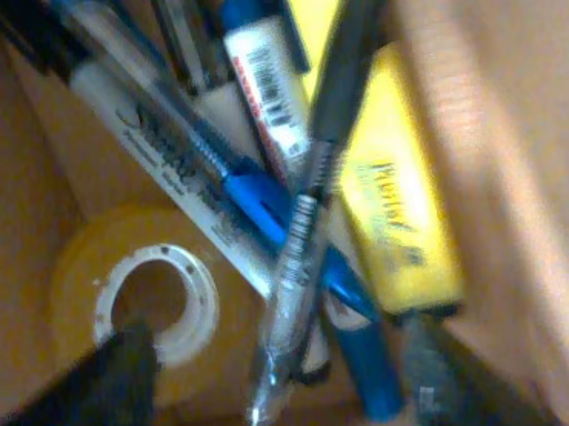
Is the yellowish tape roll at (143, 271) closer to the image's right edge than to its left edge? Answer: no
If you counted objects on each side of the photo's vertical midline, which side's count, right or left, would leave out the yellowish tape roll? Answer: right
